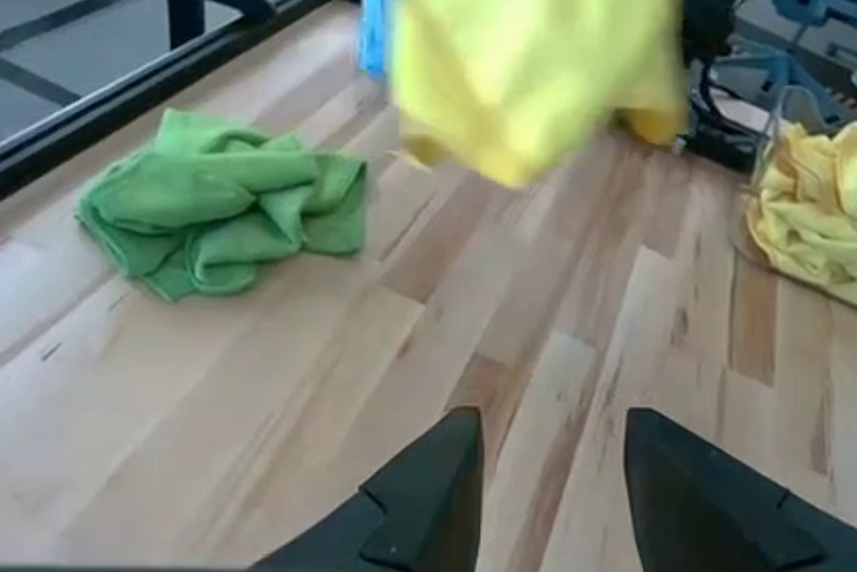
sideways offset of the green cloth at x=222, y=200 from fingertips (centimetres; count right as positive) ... -19.1
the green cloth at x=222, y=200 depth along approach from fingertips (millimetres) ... 328
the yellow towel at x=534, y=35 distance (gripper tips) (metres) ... 0.230
